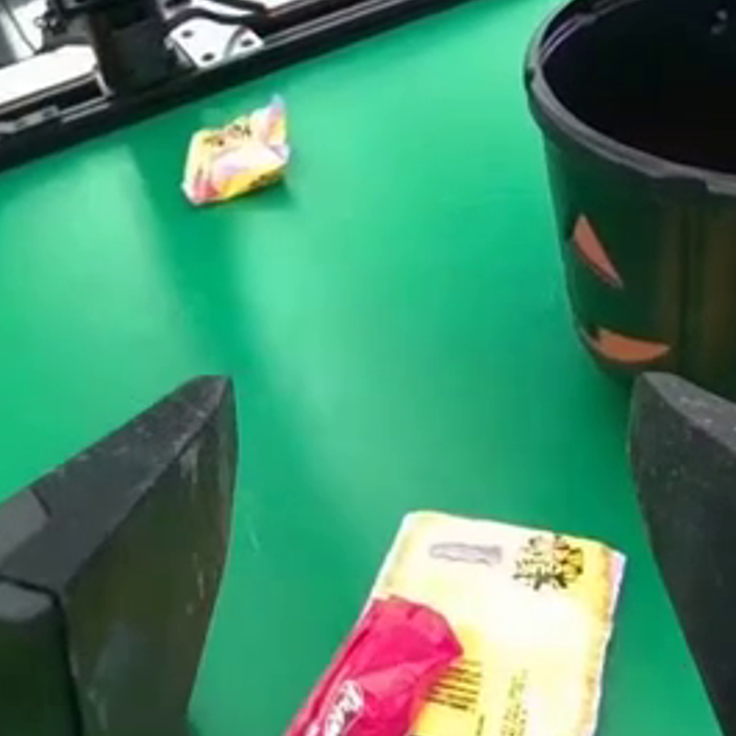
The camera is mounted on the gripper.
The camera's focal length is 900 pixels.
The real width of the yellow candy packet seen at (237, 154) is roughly 6.8 cm.
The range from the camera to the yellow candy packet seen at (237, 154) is 53.4 cm.
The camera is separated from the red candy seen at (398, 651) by 27.1 cm.
